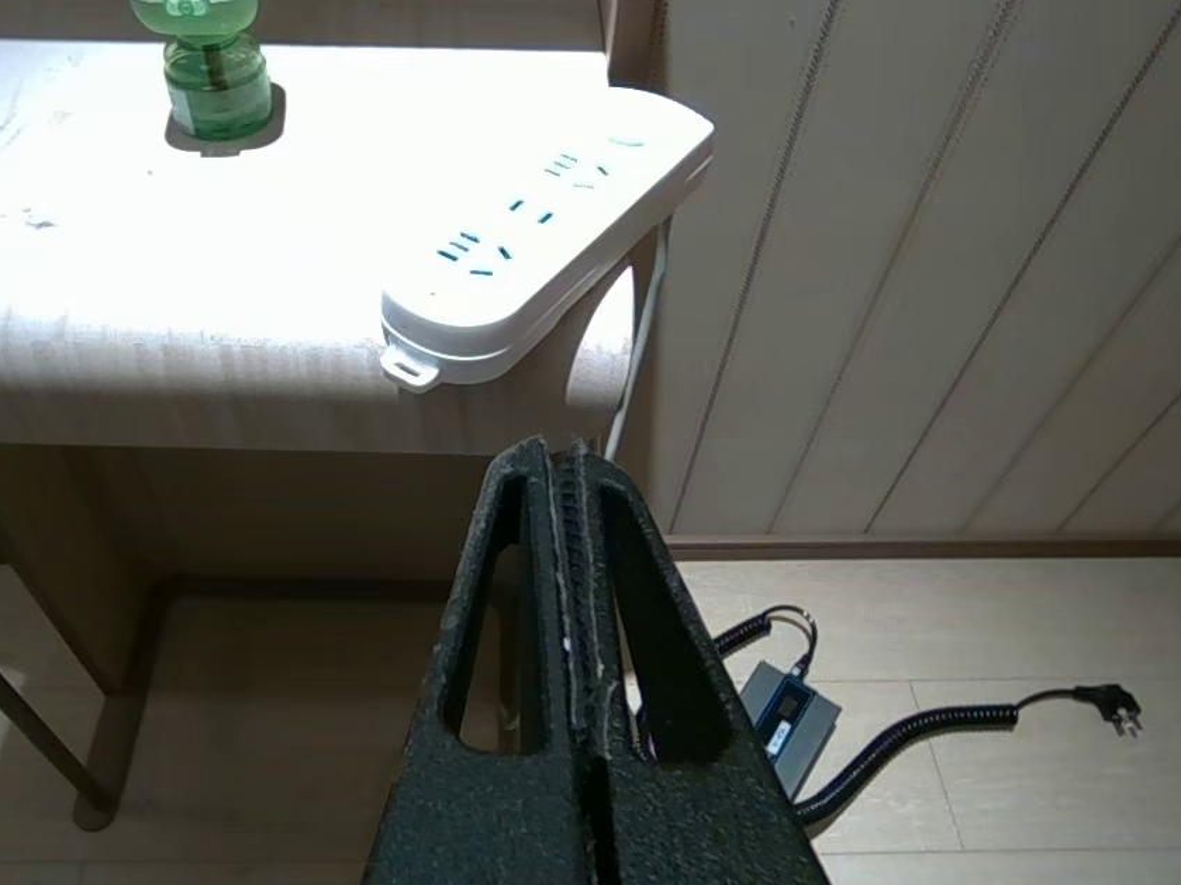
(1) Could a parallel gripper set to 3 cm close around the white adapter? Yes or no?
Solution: No.
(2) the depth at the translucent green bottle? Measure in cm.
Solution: 38.6
